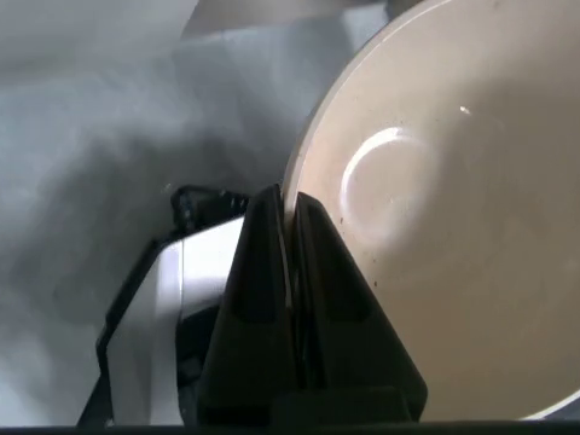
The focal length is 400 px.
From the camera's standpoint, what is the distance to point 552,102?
6.99 inches

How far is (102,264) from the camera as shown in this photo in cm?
62.9

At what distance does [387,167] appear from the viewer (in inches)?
7.58

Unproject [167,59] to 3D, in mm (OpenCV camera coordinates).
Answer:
(-199, -255, 621)

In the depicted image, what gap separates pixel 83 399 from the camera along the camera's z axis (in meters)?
0.663

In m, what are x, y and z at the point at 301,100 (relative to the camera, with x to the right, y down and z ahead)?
(0.019, -0.219, 0.745)

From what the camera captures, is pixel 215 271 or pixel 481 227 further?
pixel 215 271

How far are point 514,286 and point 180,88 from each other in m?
0.581

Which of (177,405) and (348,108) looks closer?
(348,108)

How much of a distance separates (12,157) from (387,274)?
0.580 m

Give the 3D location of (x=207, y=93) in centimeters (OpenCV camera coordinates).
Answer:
(-14.1, -21.0, 65.8)

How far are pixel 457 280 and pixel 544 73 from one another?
0.320 ft

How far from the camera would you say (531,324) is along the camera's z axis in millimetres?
184

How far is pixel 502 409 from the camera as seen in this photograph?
0.522 ft

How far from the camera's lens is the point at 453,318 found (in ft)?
0.623

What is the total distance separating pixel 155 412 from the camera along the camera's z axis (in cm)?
47.1

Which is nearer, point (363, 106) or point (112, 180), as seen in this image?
point (363, 106)

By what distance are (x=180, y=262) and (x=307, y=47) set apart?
0.486 metres

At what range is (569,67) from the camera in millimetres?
165

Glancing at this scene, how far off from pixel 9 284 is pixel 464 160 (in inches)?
25.69

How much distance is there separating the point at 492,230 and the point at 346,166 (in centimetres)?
8.1
